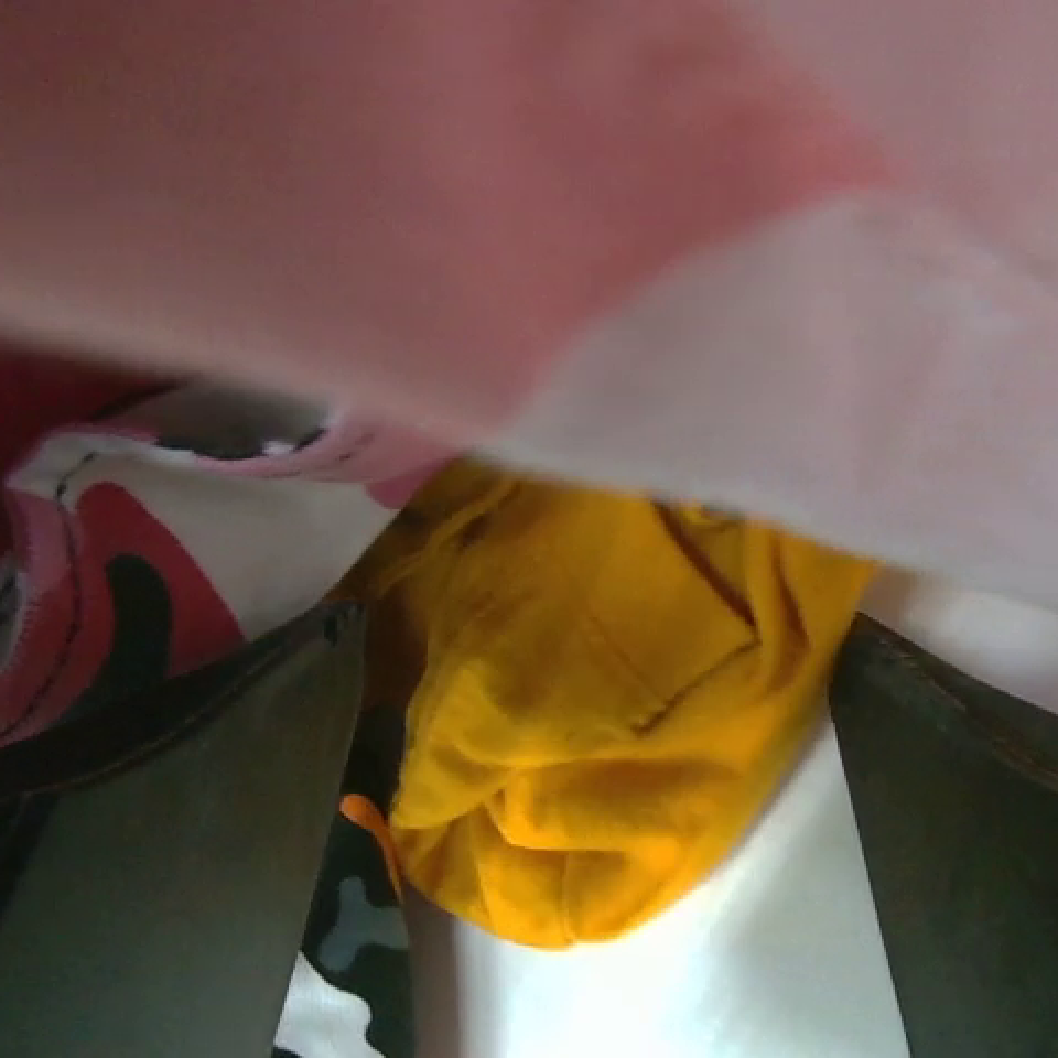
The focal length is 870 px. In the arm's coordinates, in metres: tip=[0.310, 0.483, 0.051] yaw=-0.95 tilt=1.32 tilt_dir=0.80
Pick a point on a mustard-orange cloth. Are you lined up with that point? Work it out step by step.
Mustard-orange cloth: at (620, 655)
Spot straight below the gripper: (610, 639)
Gap right in the picture ≈ 0.001 m
Gap up in the picture ≈ -0.003 m
Picture right, in the arm's axes = (cos(yaw), sin(yaw)) = (cos(-0.95), sin(-0.95)) = (0.582, -0.813)
Picture up, in the arm's axes = (-sin(yaw), cos(yaw)) = (0.813, 0.582)
Move = gap right × picture right + gap up × picture up = 0.001 × (0.582, -0.813) + (-0.003) × (0.813, 0.582) = (-0.002, -0.003) m
Target = tip + move = (0.310, 0.483) + (-0.002, -0.003) = (0.308, 0.480) m
Distance to move = √((-0.002)² + (-0.003)²) = 0.004 m
Lined up (within 0.02 m)? 0.004 < 0.02, so yes
